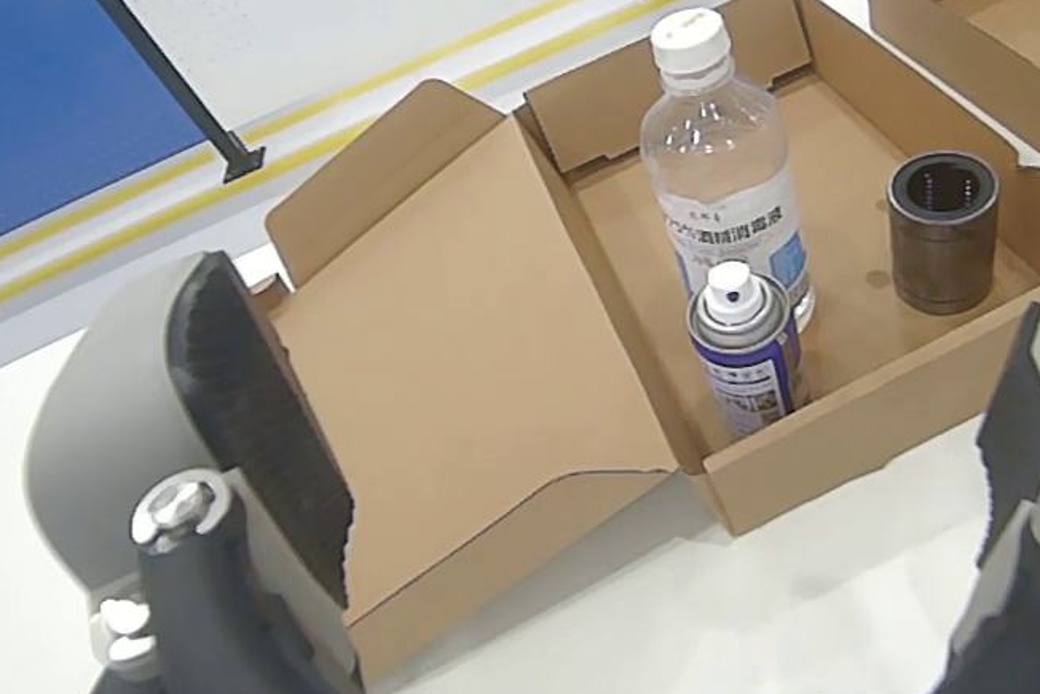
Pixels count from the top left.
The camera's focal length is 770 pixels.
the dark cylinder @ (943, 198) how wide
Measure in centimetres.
4.7 centimetres
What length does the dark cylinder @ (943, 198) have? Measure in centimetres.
8.1 centimetres
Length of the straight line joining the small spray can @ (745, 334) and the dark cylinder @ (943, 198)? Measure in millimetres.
145 millimetres
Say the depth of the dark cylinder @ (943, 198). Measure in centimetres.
37.7 centimetres
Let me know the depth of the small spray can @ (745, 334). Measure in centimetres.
30.3 centimetres
